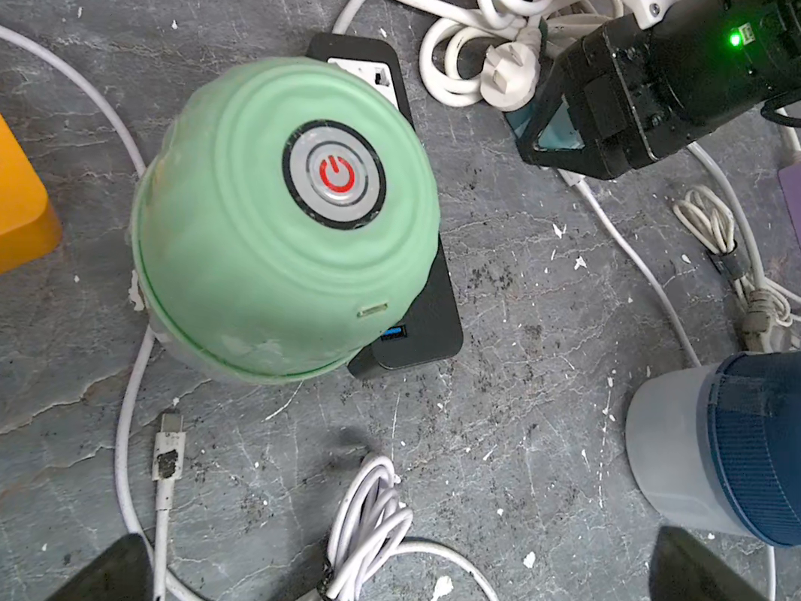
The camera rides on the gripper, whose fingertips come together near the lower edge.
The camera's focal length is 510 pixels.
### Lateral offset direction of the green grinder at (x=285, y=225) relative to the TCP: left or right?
Left, judging by the image.

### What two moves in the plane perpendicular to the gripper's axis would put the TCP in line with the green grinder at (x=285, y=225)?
You'd move 2.9 cm left and 4.3 cm up.

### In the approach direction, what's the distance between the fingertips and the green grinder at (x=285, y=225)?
Looks like 5.5 cm.

